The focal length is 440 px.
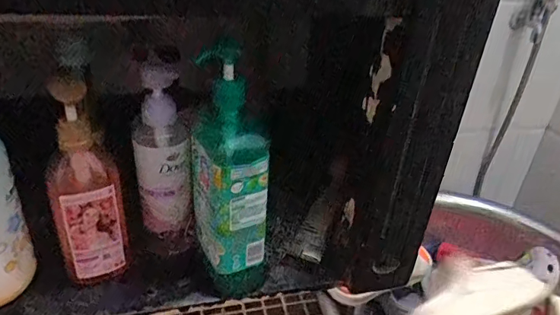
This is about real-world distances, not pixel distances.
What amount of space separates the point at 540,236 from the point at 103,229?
984mm

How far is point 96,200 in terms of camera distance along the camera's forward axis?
45.3cm

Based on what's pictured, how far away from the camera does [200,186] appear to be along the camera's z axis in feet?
1.56

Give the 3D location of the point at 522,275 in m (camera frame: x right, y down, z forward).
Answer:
(0.371, 0.181, 0.675)

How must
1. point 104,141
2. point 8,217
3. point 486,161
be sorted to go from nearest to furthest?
point 8,217, point 104,141, point 486,161

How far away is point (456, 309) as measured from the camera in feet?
1.98

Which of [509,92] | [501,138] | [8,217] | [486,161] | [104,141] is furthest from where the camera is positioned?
[486,161]

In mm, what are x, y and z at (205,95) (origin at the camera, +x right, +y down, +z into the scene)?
(-75, -62, 439)

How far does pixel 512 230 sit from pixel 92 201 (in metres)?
0.97

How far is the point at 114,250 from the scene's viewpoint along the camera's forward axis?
1.631 feet

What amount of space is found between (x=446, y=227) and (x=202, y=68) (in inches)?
33.49

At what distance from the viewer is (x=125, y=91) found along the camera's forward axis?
18.34 inches

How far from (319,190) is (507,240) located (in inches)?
25.12

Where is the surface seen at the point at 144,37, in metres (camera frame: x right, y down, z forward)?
(-0.133, -0.118, 0.433)

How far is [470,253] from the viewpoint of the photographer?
1074mm

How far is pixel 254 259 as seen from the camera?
496mm

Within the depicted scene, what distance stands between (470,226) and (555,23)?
0.48 metres

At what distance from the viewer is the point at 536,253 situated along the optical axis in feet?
2.70

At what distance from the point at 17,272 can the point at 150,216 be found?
14.5 cm

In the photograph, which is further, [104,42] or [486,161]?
[486,161]

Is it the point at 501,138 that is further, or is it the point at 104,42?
the point at 501,138

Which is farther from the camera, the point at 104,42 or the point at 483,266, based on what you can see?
the point at 483,266

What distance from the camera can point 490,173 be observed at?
1.39 meters
